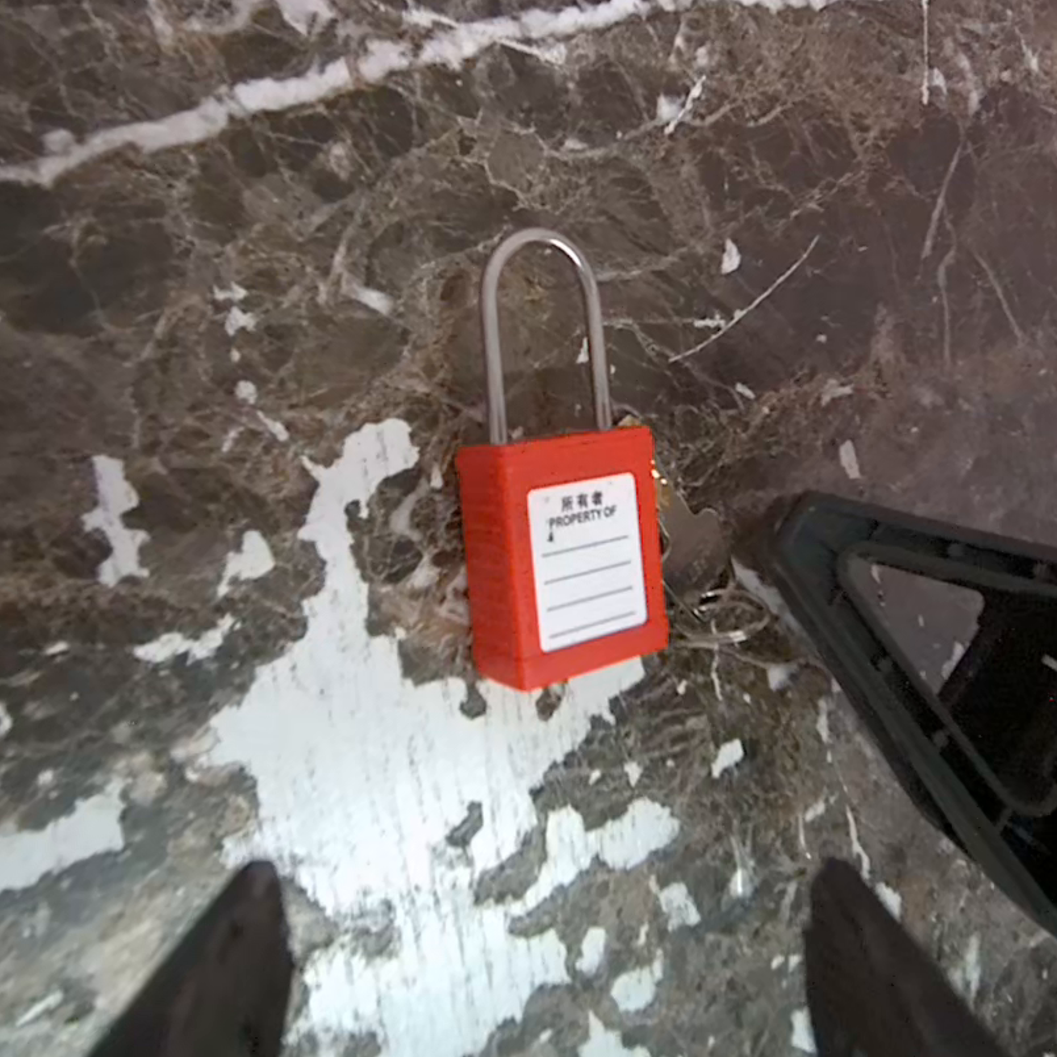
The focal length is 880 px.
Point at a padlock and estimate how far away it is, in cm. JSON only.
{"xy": [560, 519], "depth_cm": 17.6}
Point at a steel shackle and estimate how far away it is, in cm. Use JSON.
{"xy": [534, 234], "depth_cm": 18.7}
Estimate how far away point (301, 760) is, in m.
0.167
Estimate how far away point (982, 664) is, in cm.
18.9
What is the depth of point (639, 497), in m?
0.187
